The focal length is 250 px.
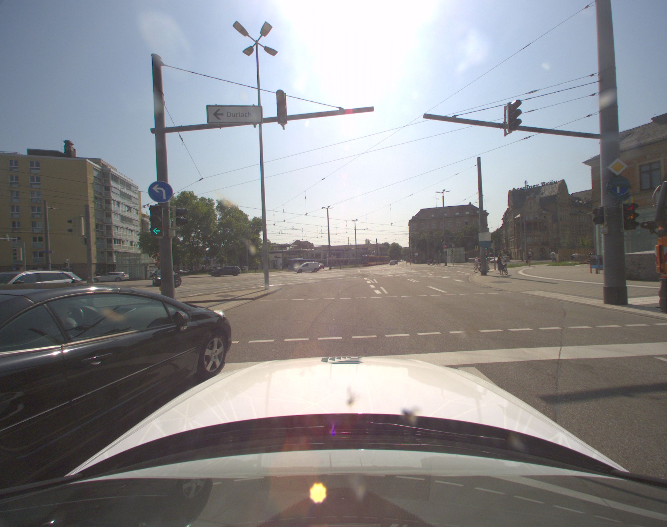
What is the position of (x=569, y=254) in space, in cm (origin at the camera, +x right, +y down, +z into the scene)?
(3234, -106, 3485)

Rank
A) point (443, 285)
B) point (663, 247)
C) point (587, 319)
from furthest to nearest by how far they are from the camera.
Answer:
point (443, 285), point (587, 319), point (663, 247)

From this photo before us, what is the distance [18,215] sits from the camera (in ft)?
147

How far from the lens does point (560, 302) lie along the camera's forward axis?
8.77 meters

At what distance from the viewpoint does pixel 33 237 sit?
45176mm

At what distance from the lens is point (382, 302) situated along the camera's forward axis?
9575 millimetres

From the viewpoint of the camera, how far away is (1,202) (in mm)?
43941

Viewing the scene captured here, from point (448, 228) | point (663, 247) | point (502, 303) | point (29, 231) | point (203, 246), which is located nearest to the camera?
point (663, 247)

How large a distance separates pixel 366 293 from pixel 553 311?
7100 mm

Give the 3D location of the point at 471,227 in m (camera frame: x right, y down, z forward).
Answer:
(39.92, -10.17, 74.68)

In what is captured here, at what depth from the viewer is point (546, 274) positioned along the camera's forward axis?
17972mm

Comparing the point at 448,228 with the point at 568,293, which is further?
the point at 448,228

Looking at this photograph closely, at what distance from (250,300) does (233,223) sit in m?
59.2

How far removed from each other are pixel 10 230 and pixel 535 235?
12326cm

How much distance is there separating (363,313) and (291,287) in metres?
9.56

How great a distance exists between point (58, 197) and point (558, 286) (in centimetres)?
7219

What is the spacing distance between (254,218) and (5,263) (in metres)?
49.9

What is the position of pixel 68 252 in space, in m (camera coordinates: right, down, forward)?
(-50.04, -1.84, 46.36)

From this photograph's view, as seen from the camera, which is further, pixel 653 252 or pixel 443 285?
pixel 443 285

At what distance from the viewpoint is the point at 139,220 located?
66126 millimetres

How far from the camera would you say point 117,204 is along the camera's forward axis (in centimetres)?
5471

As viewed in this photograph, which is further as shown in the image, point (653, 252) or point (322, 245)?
point (322, 245)

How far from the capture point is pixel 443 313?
735 centimetres
